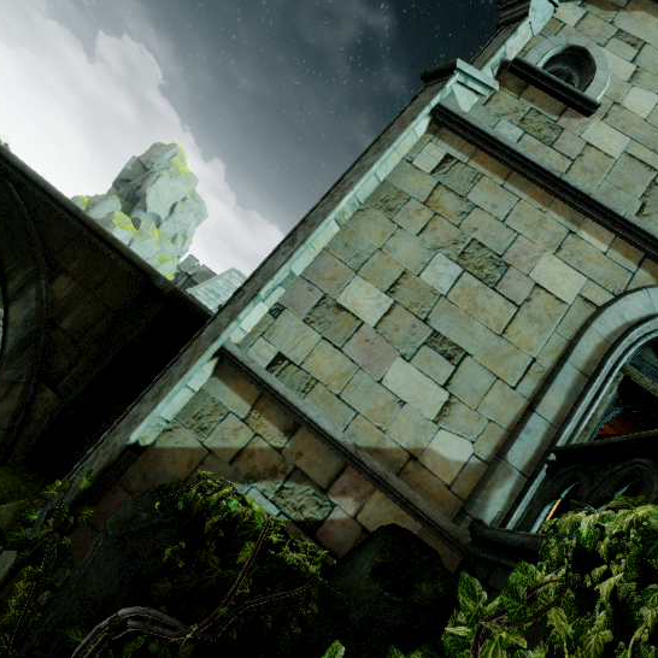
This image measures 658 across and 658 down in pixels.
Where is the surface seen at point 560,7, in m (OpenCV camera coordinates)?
(3.90, -5.40, 6.39)

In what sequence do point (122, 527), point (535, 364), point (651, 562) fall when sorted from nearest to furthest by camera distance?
point (651, 562), point (122, 527), point (535, 364)

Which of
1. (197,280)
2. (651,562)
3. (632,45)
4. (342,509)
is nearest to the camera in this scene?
(651,562)

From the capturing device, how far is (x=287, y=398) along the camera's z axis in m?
4.43

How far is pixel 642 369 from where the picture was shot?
15.5 ft

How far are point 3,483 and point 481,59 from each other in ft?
32.0

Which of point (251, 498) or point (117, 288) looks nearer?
point (251, 498)

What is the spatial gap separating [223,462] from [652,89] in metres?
8.33

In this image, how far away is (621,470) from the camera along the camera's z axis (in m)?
3.21

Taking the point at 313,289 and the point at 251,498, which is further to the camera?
the point at 313,289

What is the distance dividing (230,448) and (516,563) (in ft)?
9.81

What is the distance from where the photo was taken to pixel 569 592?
2051 mm

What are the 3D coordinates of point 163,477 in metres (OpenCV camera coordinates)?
(-1.85, 1.66, 4.34)

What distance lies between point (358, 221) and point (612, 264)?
336 cm

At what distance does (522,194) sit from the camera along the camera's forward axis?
17.2ft

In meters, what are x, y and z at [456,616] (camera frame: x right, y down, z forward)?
(1.09, 2.44, 3.28)

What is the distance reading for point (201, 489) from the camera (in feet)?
12.2

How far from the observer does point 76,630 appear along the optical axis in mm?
3209

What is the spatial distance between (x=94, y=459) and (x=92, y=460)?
45mm

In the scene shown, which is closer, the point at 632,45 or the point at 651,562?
the point at 651,562

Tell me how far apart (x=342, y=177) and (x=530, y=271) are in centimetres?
284

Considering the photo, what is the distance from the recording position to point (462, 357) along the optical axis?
15.3ft

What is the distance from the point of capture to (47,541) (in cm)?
370
